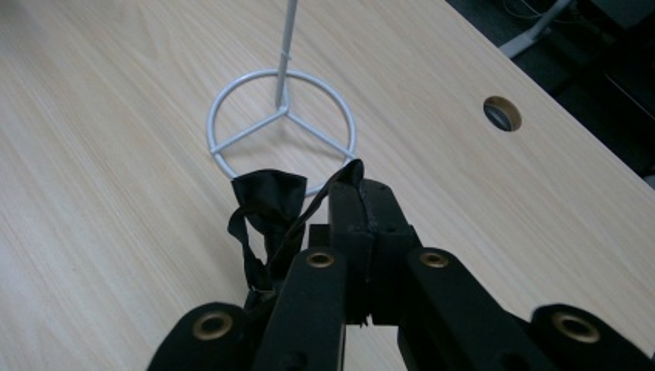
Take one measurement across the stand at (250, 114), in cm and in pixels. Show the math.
Physical span ~ 12.6 cm
Opposite edges: (207, 135), (322, 80)
Span in the image = sqrt((322 - 207)**2 + (135 - 80)**2) = 127 px
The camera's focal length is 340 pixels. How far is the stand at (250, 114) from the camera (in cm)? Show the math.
Distance from the camera = focal length * physical span / span in the image = 340 * 12.6 / 127 = 33.7 cm
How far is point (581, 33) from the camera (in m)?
1.54
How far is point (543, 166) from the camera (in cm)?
36.4
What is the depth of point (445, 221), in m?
0.31
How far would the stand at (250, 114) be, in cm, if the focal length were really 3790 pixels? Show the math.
Distance from the camera = focal length * physical span / span in the image = 3790 * 12.6 / 127 = 376.0 cm
